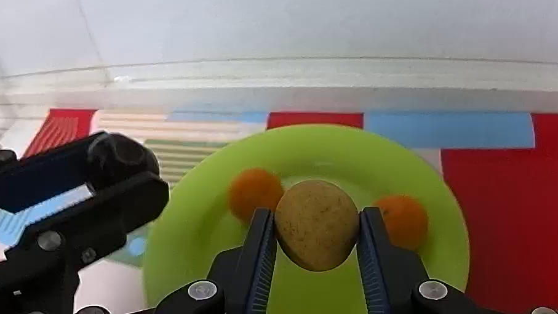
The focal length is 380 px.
The estimated width of the yellow fruit at (315, 214) is 1.0 inches.
The picture puts the yellow fruit at (315, 214) at a depth of 4.2 inches.
Between the orange at (404, 217) and the yellow fruit at (315, 214), the distance is 5.2 inches.
